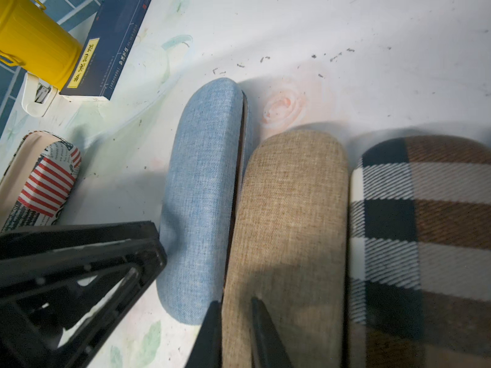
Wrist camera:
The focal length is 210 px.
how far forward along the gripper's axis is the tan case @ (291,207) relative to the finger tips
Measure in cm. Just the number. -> 3.0
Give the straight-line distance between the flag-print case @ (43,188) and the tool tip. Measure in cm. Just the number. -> 25.5
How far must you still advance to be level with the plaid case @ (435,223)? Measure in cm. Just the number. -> 0.8
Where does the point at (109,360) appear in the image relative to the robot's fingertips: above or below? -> below
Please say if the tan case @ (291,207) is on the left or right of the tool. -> right
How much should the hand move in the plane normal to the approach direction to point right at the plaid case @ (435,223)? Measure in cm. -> 8.3 to the right, then 3.8 up
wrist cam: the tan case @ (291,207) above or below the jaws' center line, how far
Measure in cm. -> 3.2 up
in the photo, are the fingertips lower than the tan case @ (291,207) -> yes
